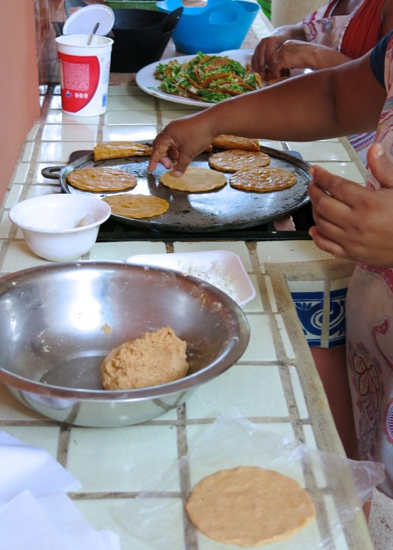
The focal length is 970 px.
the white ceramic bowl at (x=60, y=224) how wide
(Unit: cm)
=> 15.6 cm wide.
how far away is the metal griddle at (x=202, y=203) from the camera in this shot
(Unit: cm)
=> I'd estimate 180.5 cm.
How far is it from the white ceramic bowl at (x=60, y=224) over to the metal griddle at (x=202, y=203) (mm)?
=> Roughly 307 mm.
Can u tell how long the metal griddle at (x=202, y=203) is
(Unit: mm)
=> 494 mm or so.
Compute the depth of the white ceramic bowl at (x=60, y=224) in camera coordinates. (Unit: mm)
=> The white ceramic bowl at (x=60, y=224) sits about 1616 mm away.
